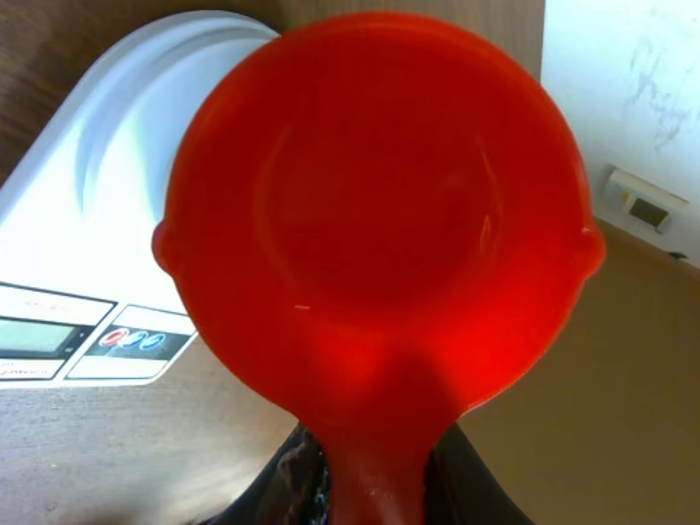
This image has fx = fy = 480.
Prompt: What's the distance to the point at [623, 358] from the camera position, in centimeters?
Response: 84.5 centimetres

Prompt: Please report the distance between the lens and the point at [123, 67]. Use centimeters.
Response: 19.1 centimetres

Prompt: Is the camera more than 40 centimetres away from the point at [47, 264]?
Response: Nope

